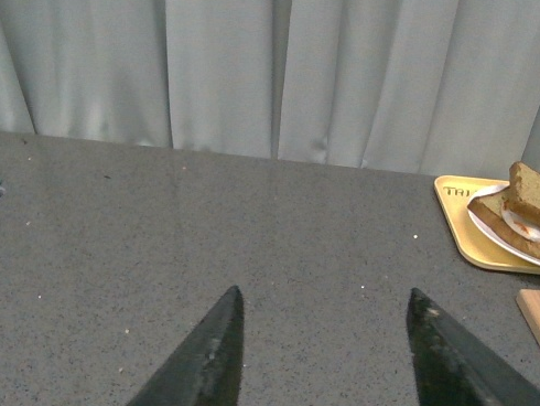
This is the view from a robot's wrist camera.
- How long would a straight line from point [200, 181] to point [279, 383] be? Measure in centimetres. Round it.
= 38
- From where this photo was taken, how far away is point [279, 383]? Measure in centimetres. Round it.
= 38
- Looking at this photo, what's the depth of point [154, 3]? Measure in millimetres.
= 671
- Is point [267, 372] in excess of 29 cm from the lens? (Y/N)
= Y
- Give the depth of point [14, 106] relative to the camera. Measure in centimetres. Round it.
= 78
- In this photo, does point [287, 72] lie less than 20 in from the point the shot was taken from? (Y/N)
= N
